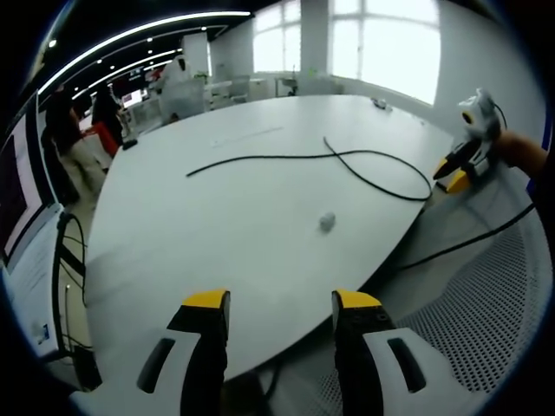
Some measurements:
1. What's nearer the camera in this picture, point <193, 299> or point <241, 94>?
Point <193, 299> is nearer.
2. Let me check the distance from point <260, 53> to point <338, 90>.
They're about 2.04 metres apart.
3. Looking at this photo, what's the depth of point <395, 211>?
Roughly 0.34 metres from the viewpoint.
